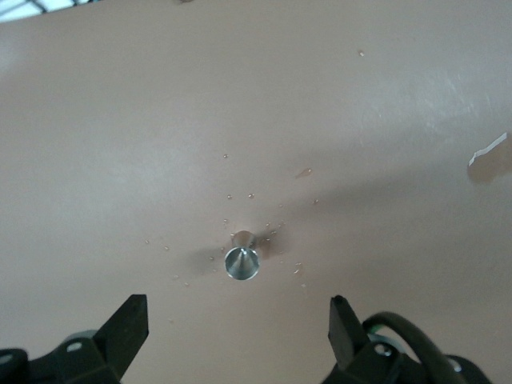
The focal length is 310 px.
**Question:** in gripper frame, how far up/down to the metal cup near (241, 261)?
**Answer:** The up/down offset of the metal cup near (241, 261) from the tool axis, in the end effector's frame, is 5.5 cm down.

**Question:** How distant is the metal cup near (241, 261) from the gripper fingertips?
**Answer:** The gap between the jaw tips and the metal cup near (241, 261) is about 27.7 cm.

